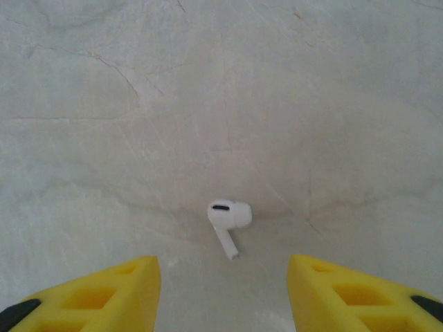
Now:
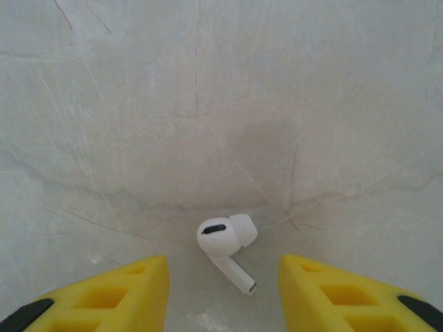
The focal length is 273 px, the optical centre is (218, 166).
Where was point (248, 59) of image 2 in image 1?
[265, 102]
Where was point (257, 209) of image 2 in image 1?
[284, 217]
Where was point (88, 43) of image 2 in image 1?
[149, 104]
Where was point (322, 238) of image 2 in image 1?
[340, 239]
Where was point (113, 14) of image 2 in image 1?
[164, 81]
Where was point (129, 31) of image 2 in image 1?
[176, 92]
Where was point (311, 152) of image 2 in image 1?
[322, 169]
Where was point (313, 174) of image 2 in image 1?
[326, 187]
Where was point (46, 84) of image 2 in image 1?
[124, 136]
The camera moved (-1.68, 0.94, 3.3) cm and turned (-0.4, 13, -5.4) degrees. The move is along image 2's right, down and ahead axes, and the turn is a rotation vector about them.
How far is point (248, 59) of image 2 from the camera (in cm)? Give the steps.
Same point in image 1: (265, 102)
Lens distortion: small
Without the rotation = (265, 102) rotated by (0.4, -13, 5.4) degrees = (209, 103)
Parallax in y = 103 - 59 = 44 px
Pixels from centre = 103 - 166 = -63 px
Depth = (focal length * move down - pixels from centre * move ahead) / parallax = (273 * 0.94 - (-63) * 3.3) / 44 = (256.62 - (-207.9)) / 44 = 464.52 / 44 = 10.6 cm
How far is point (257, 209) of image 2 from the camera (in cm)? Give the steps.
Same point in image 1: (284, 217)
Lens distortion: small
Without the rotation = (284, 217) rotated by (0.4, -13, 5.4) degrees = (216, 217)
Parallax in x = 216 - 257 = -41 px
Pixels from centre = 216 - 218 = -2 px
Depth = (focal length * move right - pixels from centre * move ahead) / parallax = (273 * (-1.68) - (-2) * 3.3) / (-41) = (-458.64 - (-6.6)) / (-41) = -452.04 / (-41) = 11.0 cm
